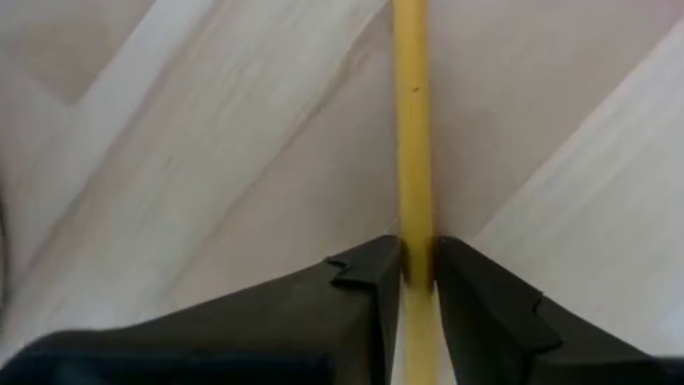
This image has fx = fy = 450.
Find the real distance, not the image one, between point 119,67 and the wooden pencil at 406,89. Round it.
6 cm
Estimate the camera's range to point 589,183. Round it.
9 cm
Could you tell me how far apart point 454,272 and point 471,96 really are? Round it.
4 cm
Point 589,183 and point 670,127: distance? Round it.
2 cm
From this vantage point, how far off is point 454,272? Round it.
9 cm
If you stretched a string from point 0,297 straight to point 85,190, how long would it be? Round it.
3 cm
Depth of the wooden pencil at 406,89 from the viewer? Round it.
9 cm
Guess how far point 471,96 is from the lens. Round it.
9 cm
